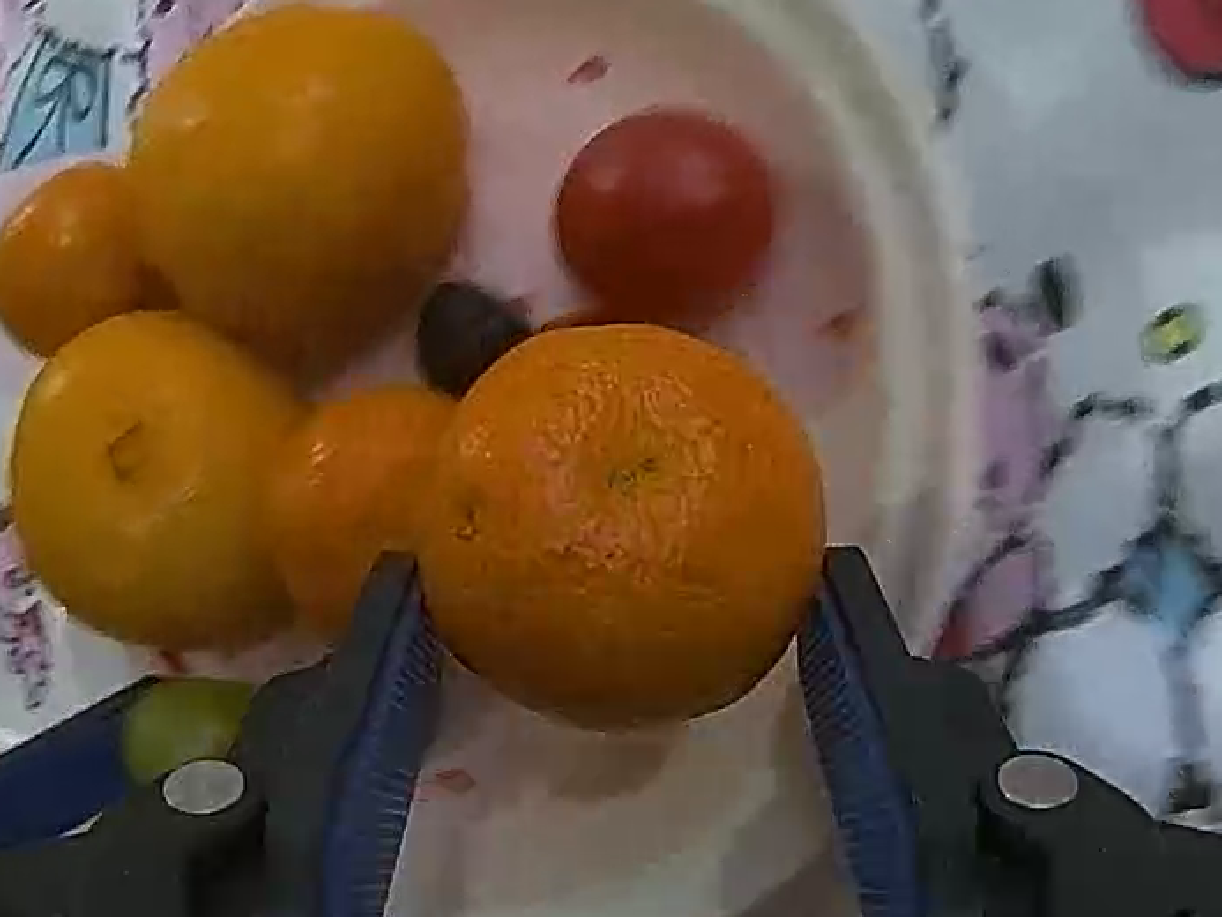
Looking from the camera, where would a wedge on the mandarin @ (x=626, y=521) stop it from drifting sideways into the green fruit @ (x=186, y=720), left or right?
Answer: Left.
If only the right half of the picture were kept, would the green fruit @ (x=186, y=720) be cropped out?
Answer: Yes.
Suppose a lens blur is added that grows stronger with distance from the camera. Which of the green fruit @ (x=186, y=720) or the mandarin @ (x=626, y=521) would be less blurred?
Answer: The mandarin.
